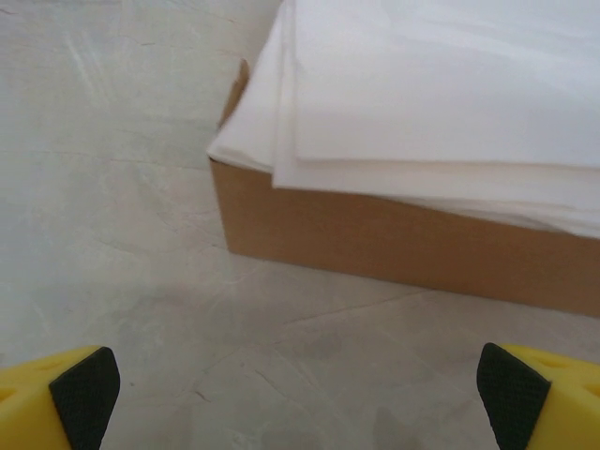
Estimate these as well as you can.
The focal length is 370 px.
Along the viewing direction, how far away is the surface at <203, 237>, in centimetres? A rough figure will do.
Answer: 17 centimetres
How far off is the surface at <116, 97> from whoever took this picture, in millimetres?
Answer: 218 millimetres
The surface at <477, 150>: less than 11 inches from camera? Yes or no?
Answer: yes
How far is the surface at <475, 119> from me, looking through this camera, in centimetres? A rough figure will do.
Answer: 12 centimetres
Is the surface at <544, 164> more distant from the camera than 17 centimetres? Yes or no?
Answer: no
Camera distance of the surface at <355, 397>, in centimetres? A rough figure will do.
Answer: 13 centimetres
